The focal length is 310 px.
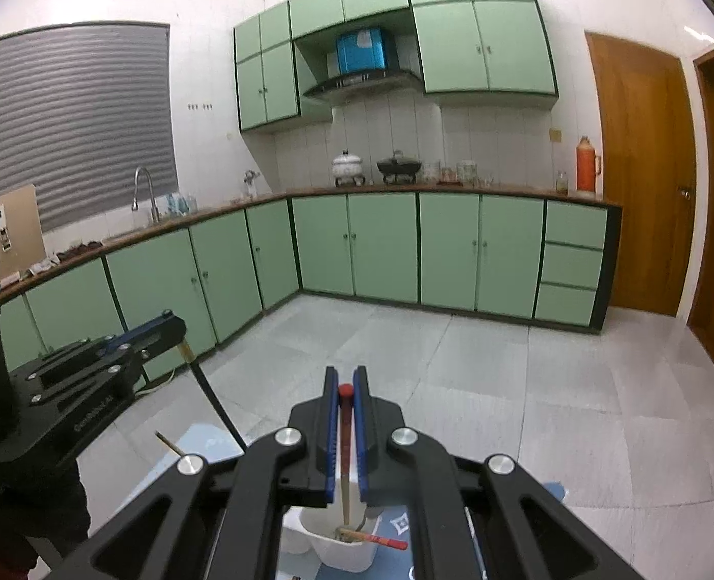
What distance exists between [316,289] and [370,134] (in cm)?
128.2

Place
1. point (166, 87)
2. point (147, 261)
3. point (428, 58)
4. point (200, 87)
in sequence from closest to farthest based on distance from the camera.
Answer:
point (147, 261)
point (428, 58)
point (166, 87)
point (200, 87)

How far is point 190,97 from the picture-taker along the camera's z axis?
1.77 meters

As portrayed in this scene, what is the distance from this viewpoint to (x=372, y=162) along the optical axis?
91.06 inches

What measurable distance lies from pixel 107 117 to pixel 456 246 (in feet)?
7.63

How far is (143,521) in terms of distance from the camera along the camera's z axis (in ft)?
0.13

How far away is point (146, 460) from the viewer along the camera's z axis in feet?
3.00

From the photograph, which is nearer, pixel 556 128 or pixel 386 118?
pixel 556 128

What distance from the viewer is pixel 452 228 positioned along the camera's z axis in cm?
169.7

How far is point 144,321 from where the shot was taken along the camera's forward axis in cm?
126.6

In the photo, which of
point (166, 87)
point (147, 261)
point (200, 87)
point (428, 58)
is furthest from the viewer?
point (200, 87)

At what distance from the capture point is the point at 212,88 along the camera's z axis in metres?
1.91

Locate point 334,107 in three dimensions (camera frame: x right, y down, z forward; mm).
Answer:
(-173, -1506, 2261)

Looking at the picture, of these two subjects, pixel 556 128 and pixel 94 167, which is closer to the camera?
pixel 94 167

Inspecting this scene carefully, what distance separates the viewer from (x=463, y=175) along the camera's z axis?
1649mm

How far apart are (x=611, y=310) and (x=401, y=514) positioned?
2.26 metres

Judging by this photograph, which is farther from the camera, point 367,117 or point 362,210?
point 367,117

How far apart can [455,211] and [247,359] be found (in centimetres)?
140.9

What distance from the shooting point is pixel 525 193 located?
1425mm

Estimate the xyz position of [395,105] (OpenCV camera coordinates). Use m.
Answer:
(0.299, -1.386, 2.046)

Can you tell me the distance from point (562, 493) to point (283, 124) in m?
2.68

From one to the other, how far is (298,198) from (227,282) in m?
0.80

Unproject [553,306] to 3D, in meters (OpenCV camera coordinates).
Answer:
(1.137, 0.084, 1.550)
